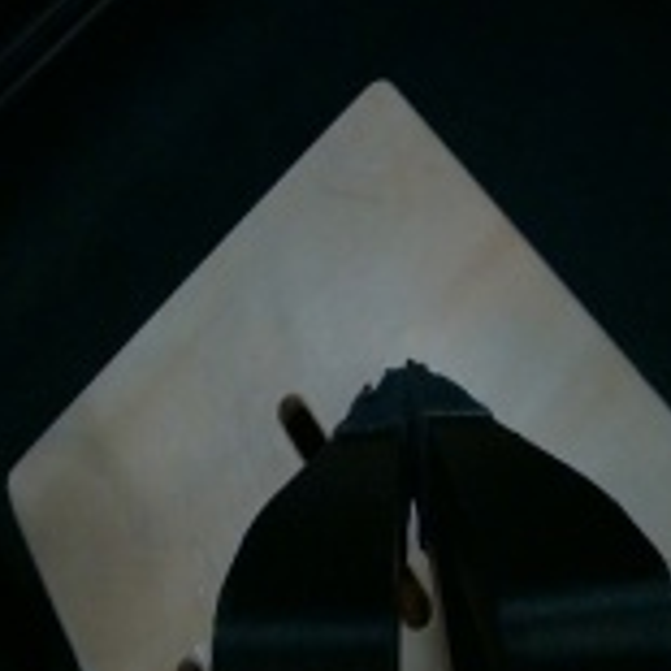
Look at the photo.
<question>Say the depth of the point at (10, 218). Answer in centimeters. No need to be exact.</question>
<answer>45 cm</answer>
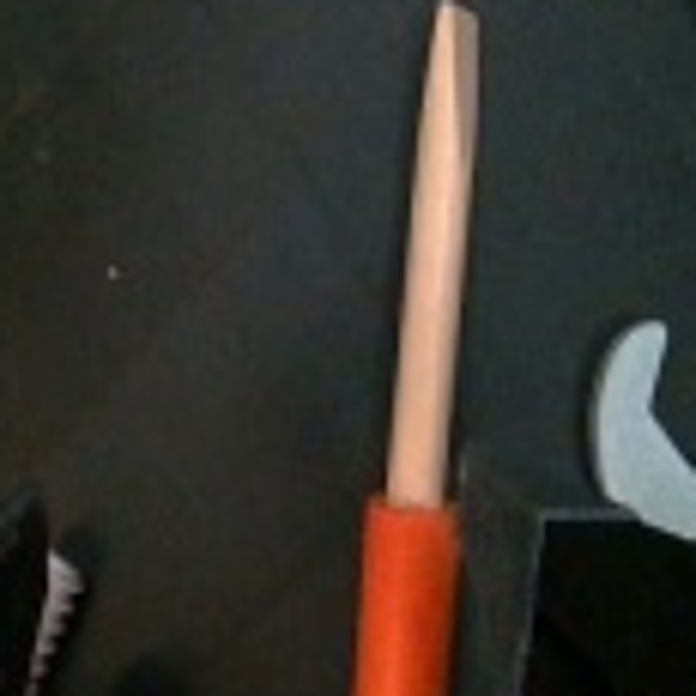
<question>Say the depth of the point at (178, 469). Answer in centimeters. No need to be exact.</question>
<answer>21 cm</answer>
